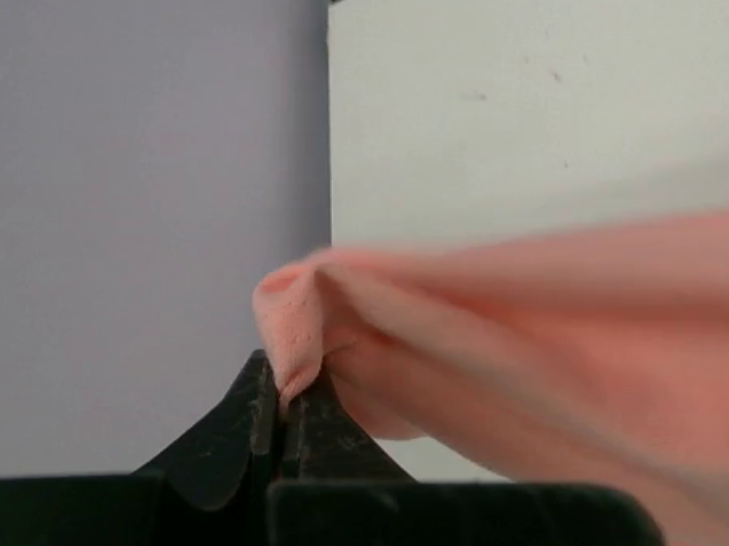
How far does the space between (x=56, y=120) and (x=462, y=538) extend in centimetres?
36.7

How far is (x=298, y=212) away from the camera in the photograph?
0.509 metres

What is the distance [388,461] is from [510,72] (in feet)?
1.308

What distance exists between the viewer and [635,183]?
0.373 m

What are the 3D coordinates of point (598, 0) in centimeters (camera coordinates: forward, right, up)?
(40.8, 14.6, 17.1)

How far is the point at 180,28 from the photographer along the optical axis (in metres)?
0.427

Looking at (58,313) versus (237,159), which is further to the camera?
(237,159)

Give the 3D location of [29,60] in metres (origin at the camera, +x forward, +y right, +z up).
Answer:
(0.330, -0.182, 0.116)

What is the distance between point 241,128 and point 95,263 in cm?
16.8

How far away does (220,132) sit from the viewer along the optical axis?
0.447 meters

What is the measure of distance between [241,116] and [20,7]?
0.170m

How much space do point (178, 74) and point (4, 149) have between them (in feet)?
0.469

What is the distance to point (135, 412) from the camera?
14.02 inches

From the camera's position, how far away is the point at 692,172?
1.170 feet

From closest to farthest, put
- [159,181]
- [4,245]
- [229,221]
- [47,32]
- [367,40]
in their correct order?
[4,245]
[47,32]
[159,181]
[229,221]
[367,40]

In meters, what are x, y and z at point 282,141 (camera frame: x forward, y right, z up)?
(0.505, -0.066, 0.106)

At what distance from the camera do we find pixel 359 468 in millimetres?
79

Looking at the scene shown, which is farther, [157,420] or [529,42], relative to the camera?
[529,42]

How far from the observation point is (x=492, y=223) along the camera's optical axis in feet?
1.373

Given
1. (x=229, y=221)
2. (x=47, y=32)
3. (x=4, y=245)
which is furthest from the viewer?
(x=229, y=221)

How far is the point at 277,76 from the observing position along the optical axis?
512 mm

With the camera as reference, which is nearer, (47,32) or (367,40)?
(47,32)

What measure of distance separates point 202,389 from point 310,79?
28.7cm
